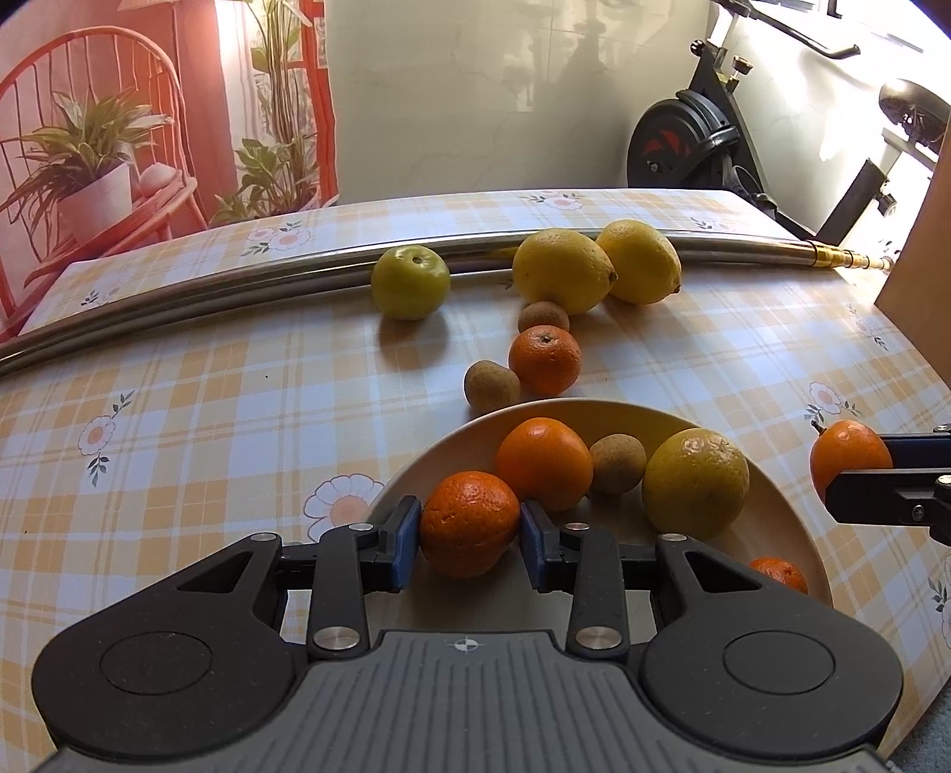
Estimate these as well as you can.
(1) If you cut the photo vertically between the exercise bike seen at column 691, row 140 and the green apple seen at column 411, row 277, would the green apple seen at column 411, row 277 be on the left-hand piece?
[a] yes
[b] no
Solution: [a]
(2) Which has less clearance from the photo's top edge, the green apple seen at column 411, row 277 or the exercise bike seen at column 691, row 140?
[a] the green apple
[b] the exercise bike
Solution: [b]
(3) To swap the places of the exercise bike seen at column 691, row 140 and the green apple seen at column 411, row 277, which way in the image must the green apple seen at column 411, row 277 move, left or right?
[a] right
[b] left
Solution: [a]
